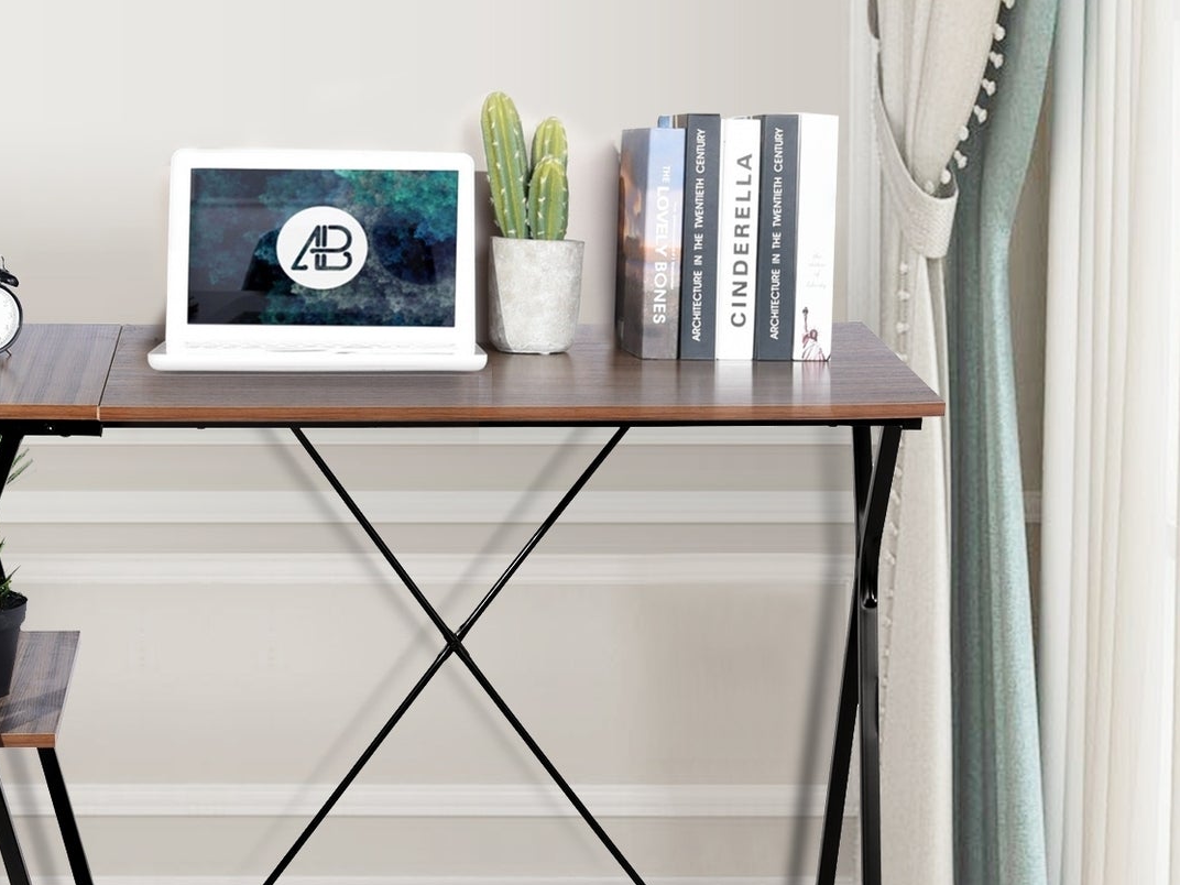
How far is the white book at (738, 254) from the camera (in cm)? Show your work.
Opposite edges: (741, 118), (732, 361)
Real size ≈ 28.0 cm
Size in pixels = √((741 - 732)² + (361 - 118)²) = 243 px
Focal length ≈ 1810 px
Distance from the camera = focal length × real size / size in pixels = 1810 × 28.0 / 243 = 208.6 cm
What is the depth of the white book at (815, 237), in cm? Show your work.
Opposite edges: (818, 114), (814, 361)
Real size ≈ 28.6 cm
Size in pixels = √((818 - 814)² + (361 - 114)²) = 247 px
Distance from the camera = focal length × real size / size in pixels = 1810 × 28.6 / 247 = 209.6 cm
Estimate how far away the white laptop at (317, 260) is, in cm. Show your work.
Opposite edges: (168, 260), (474, 260)
Real size ≈ 34.8 cm
Size in pixels = 474 - 168 = 306 px
Distance from the camera = focal length × real size / size in pixels = 1810 × 34.8 / 306 = 205.8 cm
